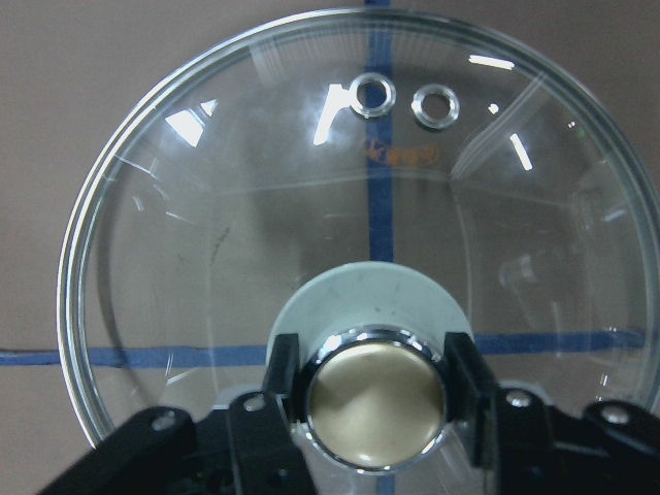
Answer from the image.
**Estimate depth: the surface at x=487, y=397.**
11.3 centimeters

**Estimate the camera's range to the surface at x=487, y=177.**
19.4 centimeters

**What depth would a depth sensor at the camera report for the surface at x=606, y=134?**
18.3 centimeters

**Give me the depth of the surface at x=91, y=311.**
20.4 centimeters

**The surface at x=316, y=240: less than 10 centimeters from camera?**
no

**Give the depth of the surface at x=151, y=204 relative to the camera.**
19.8 centimeters

